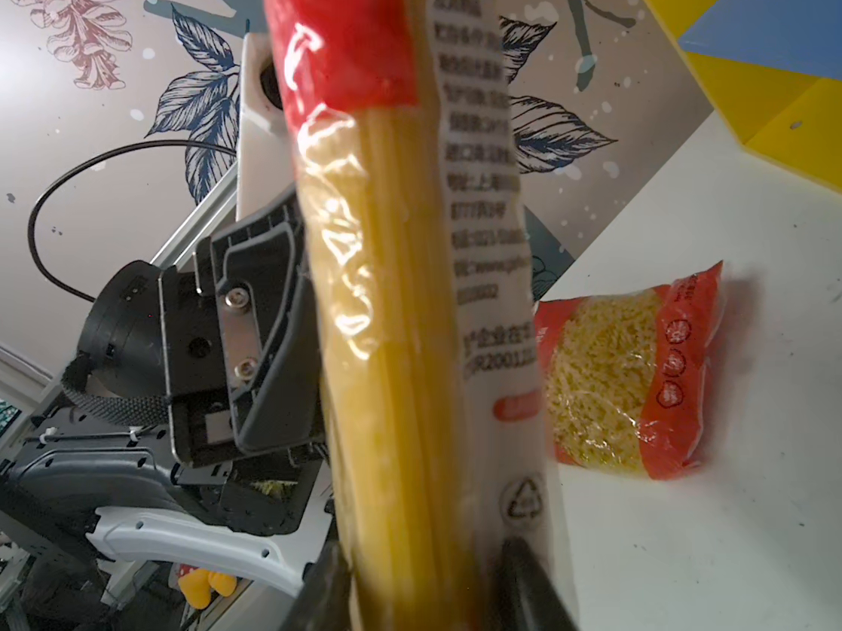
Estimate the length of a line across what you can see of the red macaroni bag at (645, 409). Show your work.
Physical size ≈ 15.9 cm
Edge pixels: (628, 294), (656, 479)
Size in pixels = √((656 - 628)² + (479 - 294)²) = 187 px
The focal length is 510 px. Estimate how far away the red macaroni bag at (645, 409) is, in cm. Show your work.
Distance = focal length · physical size / size in pixels = 510 · 15.9 / 187 = 43.4 cm
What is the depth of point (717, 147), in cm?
57.3
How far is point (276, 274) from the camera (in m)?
0.15
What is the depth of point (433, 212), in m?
0.08
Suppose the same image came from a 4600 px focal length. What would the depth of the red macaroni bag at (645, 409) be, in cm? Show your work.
Distance = focal length · physical size / size in pixels = 4600 · 15.9 / 187 = 391.1 cm
